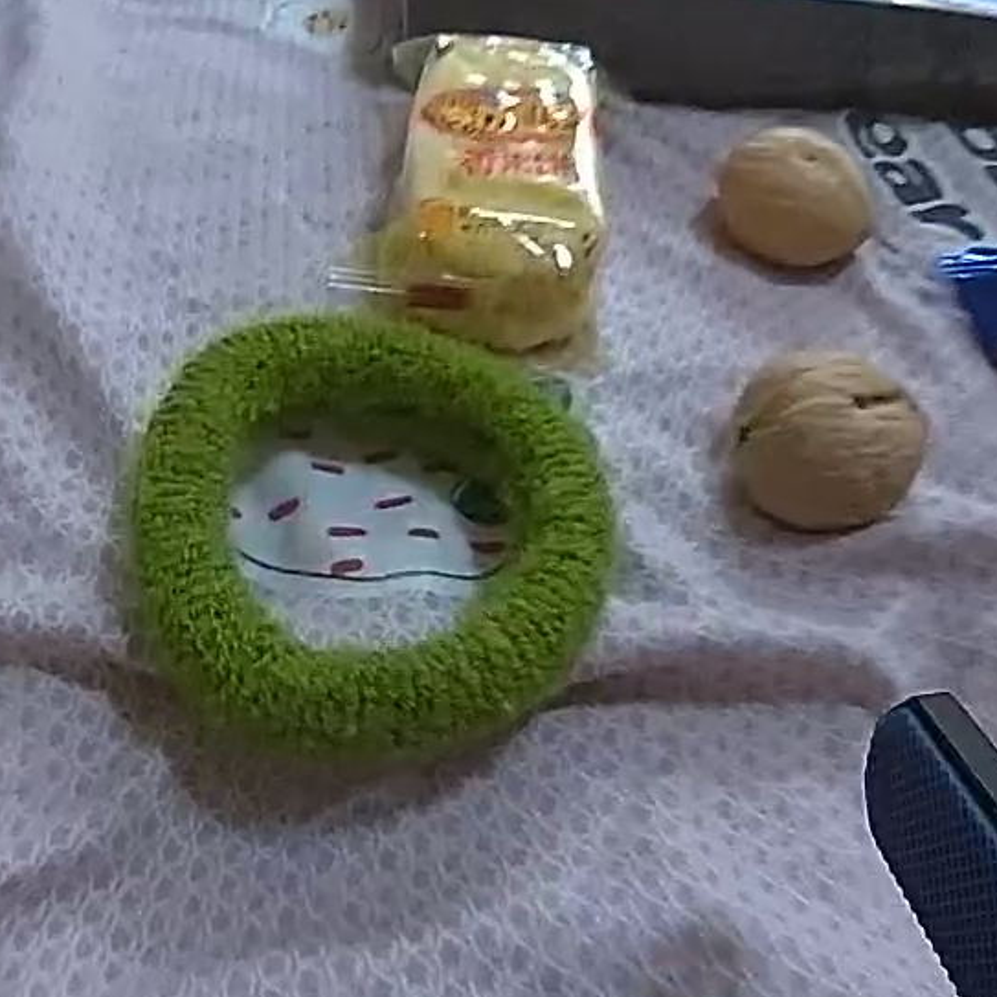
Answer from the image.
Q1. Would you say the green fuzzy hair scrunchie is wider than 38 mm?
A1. yep

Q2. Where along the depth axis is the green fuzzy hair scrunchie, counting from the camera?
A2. 150 mm

